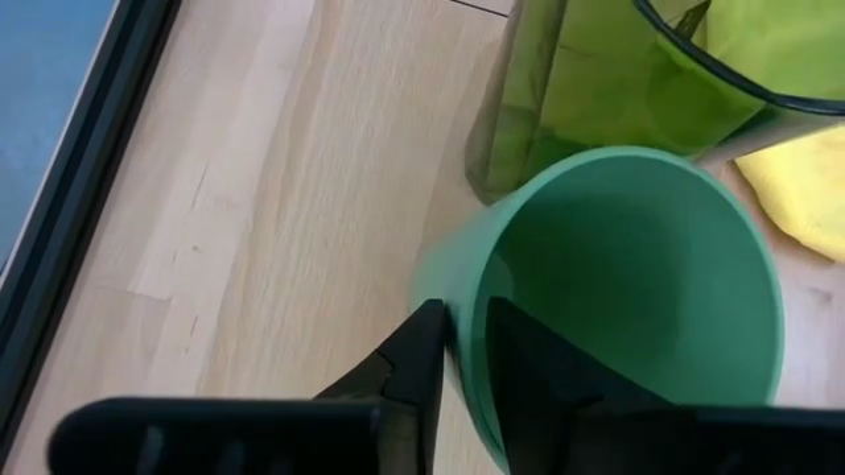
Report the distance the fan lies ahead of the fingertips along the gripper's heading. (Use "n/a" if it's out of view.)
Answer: n/a
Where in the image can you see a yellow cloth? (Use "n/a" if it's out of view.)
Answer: (806, 185)
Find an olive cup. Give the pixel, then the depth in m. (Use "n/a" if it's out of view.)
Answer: (621, 79), 0.106m
